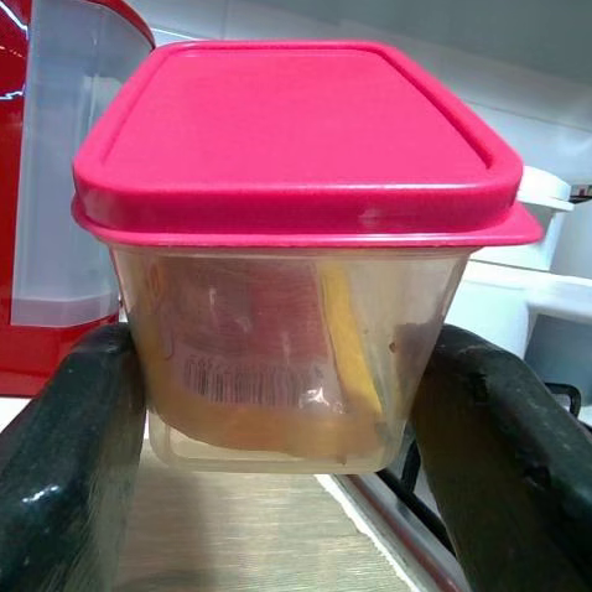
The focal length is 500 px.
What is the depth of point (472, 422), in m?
0.070
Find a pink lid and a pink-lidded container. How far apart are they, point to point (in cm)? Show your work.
Pink lid: at (269, 143), depth ≈ 7.4 cm
Pink-lidded container: at (291, 198), depth ≈ 6.1 cm
Difference in the image plane ≈ 1.1 cm
Depth difference = 7.4 − 6.1 = 1.3 cm
Straight-line distance = √(difference in the image plane² + depth difference²) = √(1.1² + 1.3²) = 1.7 cm
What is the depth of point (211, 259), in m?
0.070
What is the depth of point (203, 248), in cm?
6.4
